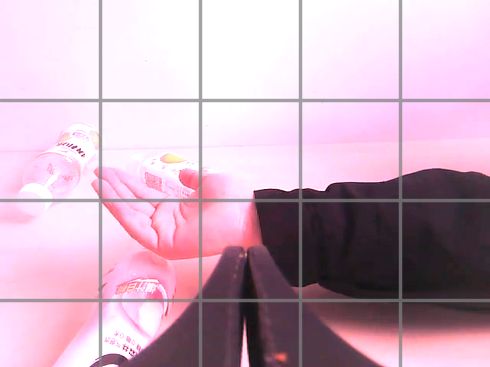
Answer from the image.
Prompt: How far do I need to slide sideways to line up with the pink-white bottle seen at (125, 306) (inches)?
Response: left by 3.6 inches

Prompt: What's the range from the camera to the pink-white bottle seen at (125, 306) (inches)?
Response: 11.9 inches

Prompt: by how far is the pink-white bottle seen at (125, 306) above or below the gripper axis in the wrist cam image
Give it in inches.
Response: down by 5.3 inches

